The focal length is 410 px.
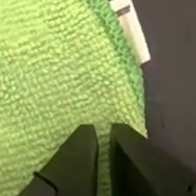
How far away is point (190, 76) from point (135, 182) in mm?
65

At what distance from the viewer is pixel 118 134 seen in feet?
0.318

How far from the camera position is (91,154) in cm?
8.4

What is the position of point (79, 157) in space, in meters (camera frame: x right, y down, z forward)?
(-0.004, 0.012, 0.082)

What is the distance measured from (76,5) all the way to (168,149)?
53 mm

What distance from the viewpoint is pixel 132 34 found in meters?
0.137

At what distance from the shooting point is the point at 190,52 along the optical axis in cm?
13.6

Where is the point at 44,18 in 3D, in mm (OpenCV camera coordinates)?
(-16, -24, 119)

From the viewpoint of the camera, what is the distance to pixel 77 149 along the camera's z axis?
86 mm

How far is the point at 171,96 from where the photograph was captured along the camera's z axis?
134 millimetres

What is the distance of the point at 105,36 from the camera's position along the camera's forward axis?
12.0 centimetres

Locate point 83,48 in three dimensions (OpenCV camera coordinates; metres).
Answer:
(-0.004, -0.014, 0.118)

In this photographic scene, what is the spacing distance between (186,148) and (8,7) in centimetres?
7.0

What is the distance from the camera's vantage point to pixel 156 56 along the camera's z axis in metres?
0.136

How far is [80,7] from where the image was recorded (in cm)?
12.0
